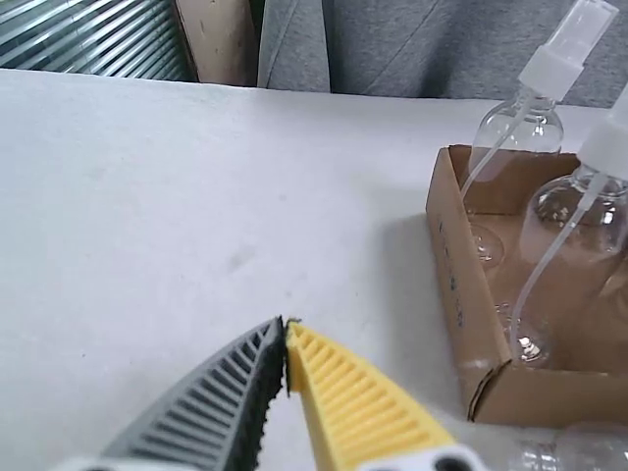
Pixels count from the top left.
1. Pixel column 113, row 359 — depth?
275 millimetres
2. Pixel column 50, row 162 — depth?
425 millimetres
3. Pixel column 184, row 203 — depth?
381 millimetres
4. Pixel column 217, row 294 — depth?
311 millimetres
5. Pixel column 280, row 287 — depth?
316 millimetres
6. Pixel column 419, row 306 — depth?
308 millimetres
